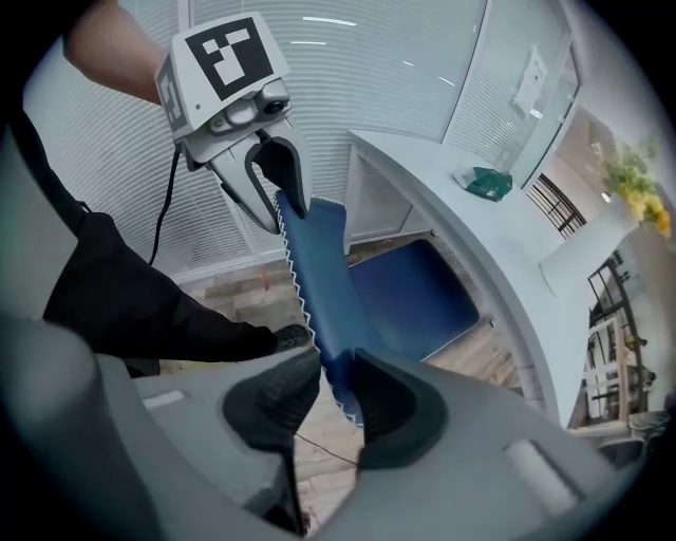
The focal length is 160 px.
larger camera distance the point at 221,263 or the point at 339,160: the point at 221,263
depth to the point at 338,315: 13.6 cm
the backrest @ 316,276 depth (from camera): 14.4 cm
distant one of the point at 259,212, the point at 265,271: the point at 265,271
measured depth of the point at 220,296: 89.9 cm
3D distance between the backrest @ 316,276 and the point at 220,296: 108.3 cm
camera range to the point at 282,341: 75.2 cm
